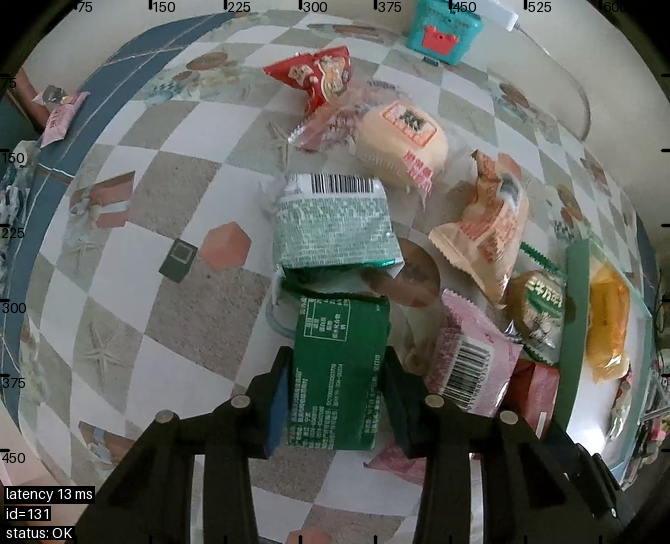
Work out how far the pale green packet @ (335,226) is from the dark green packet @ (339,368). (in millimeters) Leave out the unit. 64
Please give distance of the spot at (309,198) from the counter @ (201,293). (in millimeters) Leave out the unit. 80
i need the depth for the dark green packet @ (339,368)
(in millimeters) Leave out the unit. 102
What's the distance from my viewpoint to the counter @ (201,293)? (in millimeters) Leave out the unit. 133
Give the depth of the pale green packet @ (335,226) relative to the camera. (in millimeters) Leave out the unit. 119
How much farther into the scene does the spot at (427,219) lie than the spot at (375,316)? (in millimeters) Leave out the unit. 50
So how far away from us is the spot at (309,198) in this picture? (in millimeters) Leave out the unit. 120
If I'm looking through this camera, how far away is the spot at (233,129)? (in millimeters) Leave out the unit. 156
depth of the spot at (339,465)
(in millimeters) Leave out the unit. 123
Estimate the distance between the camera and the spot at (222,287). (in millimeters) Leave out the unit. 135
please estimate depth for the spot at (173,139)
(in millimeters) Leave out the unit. 150
